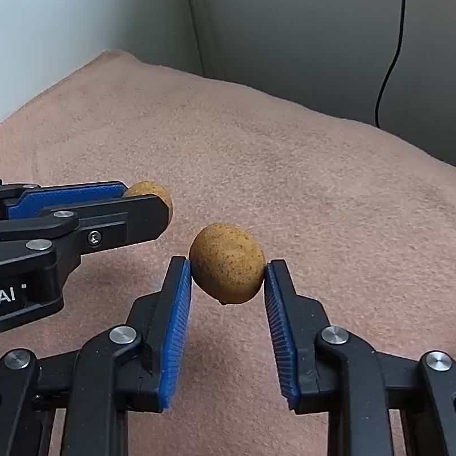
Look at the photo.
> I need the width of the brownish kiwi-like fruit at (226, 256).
2.8 cm.
